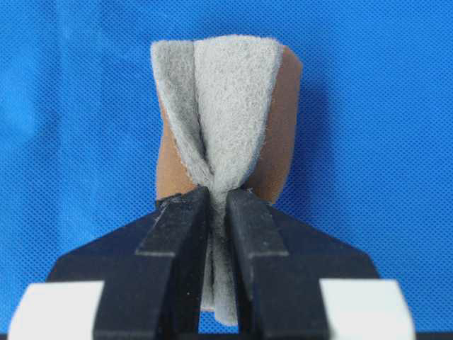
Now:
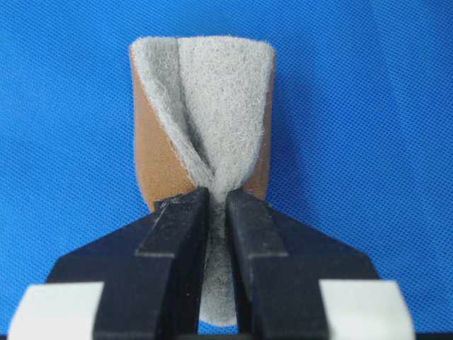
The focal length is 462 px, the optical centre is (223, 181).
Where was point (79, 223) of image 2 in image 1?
[393, 227]
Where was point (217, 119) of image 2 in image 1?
moved
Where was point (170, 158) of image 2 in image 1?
moved
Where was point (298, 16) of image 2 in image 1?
out of view
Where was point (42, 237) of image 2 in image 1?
[354, 234]
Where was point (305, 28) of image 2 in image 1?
out of view
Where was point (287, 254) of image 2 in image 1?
on the gripper
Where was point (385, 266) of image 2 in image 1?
out of view
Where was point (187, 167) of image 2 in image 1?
moved
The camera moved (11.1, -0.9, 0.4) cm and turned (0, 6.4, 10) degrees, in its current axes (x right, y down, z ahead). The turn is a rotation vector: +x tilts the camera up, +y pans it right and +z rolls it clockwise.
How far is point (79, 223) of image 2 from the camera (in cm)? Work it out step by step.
In image 1: (393, 227)
Lens distortion: small
With the camera's turn undone = (393, 227) rotated by (0, -6.4, -10) degrees = (342, 201)
Shift in x = 342 - 79 = 263 px
Pixels from centre = 342 - 223 = 119 px
Depth = (focal length * move right - pixels from centre * move ahead) / shift = (462 * 11.1 - 119 * 0.4) / 263 = (5128.2 - 47.6) / 263 = 5080.6 / 263 = 19.3 cm
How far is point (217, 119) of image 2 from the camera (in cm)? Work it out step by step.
In image 1: it moved, so can't triangulate
Depth ~ 16.0 cm
